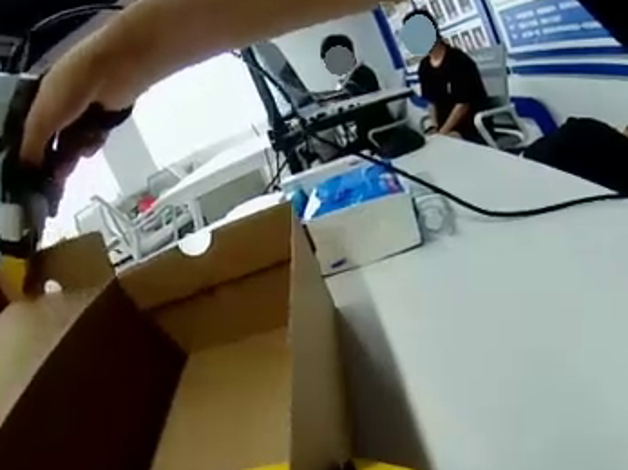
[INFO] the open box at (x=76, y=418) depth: 16 cm.
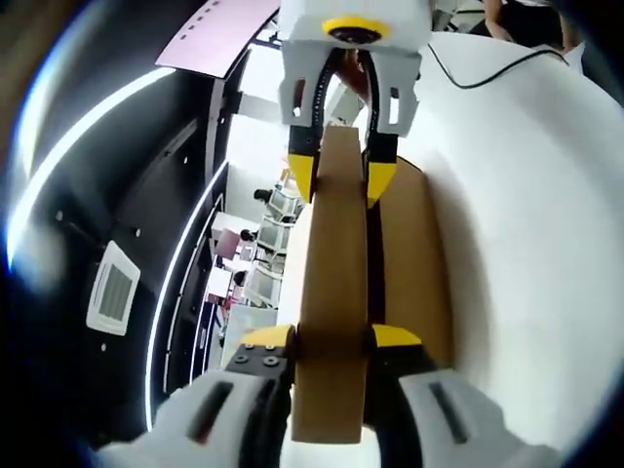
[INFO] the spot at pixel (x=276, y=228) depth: 291 cm.
